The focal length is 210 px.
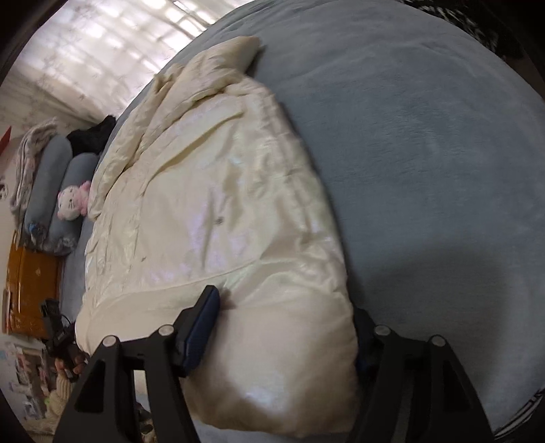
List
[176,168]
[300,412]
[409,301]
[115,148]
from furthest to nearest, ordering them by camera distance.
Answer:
1. [115,148]
2. [176,168]
3. [409,301]
4. [300,412]

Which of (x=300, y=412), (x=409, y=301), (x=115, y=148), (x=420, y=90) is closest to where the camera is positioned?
(x=300, y=412)

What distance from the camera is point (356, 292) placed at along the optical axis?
0.100 meters

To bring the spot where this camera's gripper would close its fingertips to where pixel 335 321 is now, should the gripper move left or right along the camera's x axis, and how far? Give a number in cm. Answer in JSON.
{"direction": "right", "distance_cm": 2.6}

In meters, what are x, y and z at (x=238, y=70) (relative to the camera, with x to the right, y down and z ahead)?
(-0.046, -0.225, 0.219)

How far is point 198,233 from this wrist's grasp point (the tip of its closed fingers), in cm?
6.5

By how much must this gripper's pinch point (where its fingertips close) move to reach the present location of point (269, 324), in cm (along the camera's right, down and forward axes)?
(-0.2, 0.3, -4.3)

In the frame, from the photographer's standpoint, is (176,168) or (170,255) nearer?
(170,255)

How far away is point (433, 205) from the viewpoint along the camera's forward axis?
0.090 m

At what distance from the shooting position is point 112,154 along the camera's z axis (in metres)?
0.298

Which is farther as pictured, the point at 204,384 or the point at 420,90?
the point at 420,90

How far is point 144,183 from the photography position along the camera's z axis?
0.737 ft

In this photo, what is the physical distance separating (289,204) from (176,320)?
82mm

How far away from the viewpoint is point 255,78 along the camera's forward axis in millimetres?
220

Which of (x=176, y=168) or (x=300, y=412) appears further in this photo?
(x=176, y=168)

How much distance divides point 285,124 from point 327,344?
0.455ft

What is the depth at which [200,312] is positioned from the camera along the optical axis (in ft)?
0.286

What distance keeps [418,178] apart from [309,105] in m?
0.111

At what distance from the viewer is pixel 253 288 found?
105mm

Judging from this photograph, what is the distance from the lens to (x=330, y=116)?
0.140m

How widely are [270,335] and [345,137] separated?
0.131 m

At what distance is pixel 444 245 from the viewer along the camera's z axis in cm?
8.2

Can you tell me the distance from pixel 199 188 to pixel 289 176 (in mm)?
76

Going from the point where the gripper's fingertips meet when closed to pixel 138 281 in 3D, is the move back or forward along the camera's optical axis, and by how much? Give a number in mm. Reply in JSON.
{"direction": "forward", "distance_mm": 33}

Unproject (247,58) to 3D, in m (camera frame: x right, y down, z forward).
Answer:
(-0.038, -0.268, 0.234)

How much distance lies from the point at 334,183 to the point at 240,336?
10.1 centimetres

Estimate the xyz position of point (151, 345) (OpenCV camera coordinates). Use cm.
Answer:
(-4.6, 4.3, 6.2)
